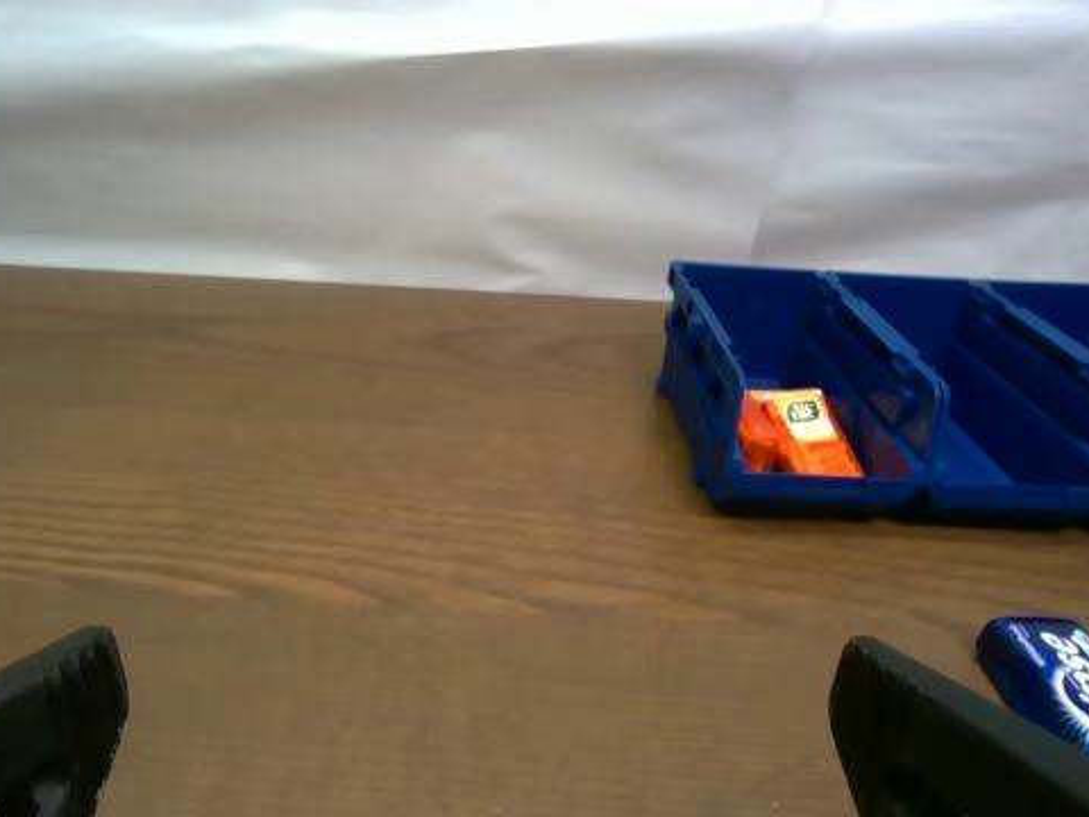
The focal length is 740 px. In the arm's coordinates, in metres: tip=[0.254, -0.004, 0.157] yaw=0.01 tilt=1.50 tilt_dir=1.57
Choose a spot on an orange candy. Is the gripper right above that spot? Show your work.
Orange candy: pixel (797, 432)
Where the gripper would land: below the picture
Error right in the picture ≈ 0.171 m
Error up in the picture ≈ 0.276 m
Picture right, in the arm's axes = (cos(yaw), sin(yaw)) = (cos(0.01), sin(0.01)) = (1.000, 0.010)
Picture up, in the arm's axes = (-sin(yaw), cos(yaw)) = (-0.010, 1.000)
Move = error right · picture right + error up · picture up = 0.171 · (1.000, 0.010) + 0.276 · (-0.010, 1.000) = (0.168, 0.278) m
Target = tip + move = (0.254, -0.004) + (0.168, 0.278) = (0.422, 0.274) m
Length of the move = √(0.168² + 0.278²) = 0.325 m
Lined up (within 0.02 m)? 0.325 ≥ 0.02, so no
